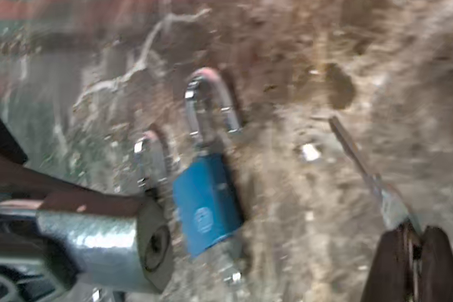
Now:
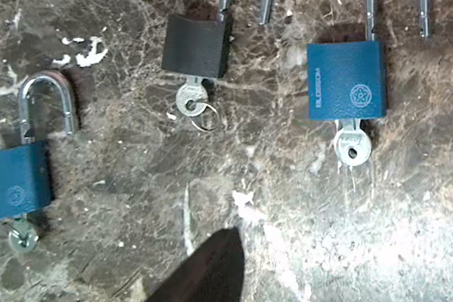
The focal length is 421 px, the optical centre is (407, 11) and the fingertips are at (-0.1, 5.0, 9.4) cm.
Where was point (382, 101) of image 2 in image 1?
[230, 215]
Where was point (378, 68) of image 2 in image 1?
[212, 184]
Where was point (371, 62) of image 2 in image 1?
[201, 182]
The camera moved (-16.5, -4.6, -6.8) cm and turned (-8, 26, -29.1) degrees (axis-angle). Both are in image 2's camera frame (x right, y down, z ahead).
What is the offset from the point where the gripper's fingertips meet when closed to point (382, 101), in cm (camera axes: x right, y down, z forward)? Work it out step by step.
In image 1: (230, 215)
Lens distortion: small
With the camera's turn undone = (230, 215) rotated by (8, -26, 29.1) degrees = (-157, 9)
Parallax in x = -157 − 382 = -539 px
Pixels from centre = -157 − 407 = -564 px
Depth = (focal length × move right − pixels from centre × move ahead) ÷ parallax = (421 × (-16.5) − (-564) × (-6.8)) ÷ (-539) = (-6946.5 − 3835.2) ÷ (-539) = -10781.7 ÷ (-539) = 20.0 cm
Right of the camera ≈ -1.2 cm
Down from the camera ≈ 4.0 cm
From the fingertips = (right, down, depth) − fingertips = (-1.2, 4.0, 20.0) − (-0.1, 5.0, 9.4) = (-1.1, -1.0, 10.6) cm
Is that point where the fingertips would close? no
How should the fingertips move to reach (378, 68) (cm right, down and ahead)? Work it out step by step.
In image 1: (212, 184)
Lens distortion: small
With the camera's turn undone = (212, 184) rotated by (8, -26, 29.1) degrees = (-172, -41)
Parallax in x = -172 − 378 = -550 px
Pixels from centre = -172 − 407 = -579 px
Depth = (focal length × move right − pixels from centre × move ahead) ÷ parallax = (421 × (-16.5) − (-579) × (-6.8)) ÷ (-550) = (-6946.5 − 3937.2) ÷ (-550) = -10883.7 ÷ (-550) = 19.8 cm
Right of the camera ≈ -1.3 cm
Down from the camera ≈ 2.5 cm
From the fingertips = (right, down, depth) − fingertips = (-1.3, 2.5, 19.8) − (-0.1, 5.0, 9.4) = (-1.2, -2.5, 10.4) cm
Is that point where the fingertips would close? no
